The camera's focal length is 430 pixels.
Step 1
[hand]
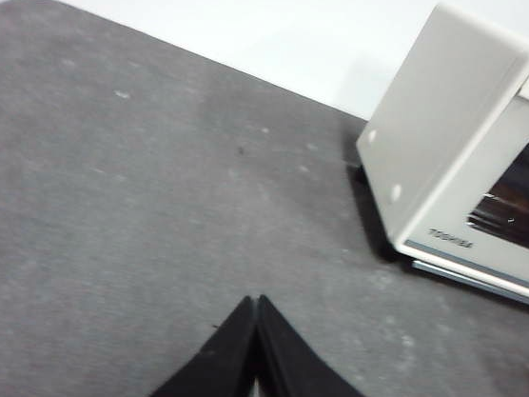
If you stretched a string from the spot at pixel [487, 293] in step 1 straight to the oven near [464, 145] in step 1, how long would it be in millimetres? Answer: 186 mm
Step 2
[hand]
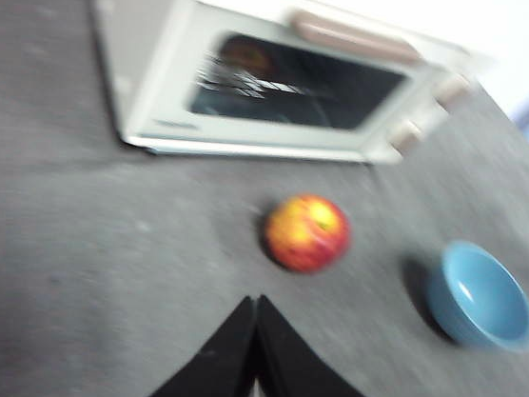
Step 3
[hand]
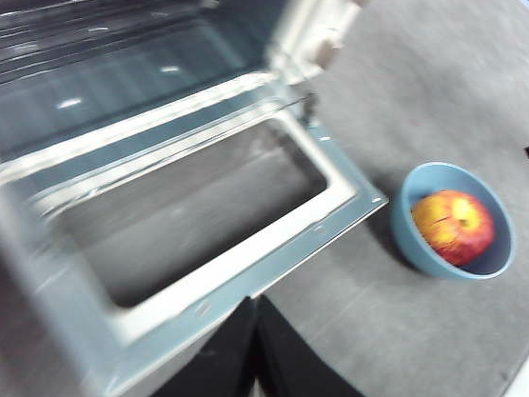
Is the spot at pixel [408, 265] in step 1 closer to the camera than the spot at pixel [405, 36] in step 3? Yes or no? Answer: yes
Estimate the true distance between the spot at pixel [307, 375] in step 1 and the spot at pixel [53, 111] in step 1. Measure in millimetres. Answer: 393 mm
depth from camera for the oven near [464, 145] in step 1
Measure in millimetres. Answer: 324 mm
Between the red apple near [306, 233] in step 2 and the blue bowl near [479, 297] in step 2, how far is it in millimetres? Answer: 266 mm
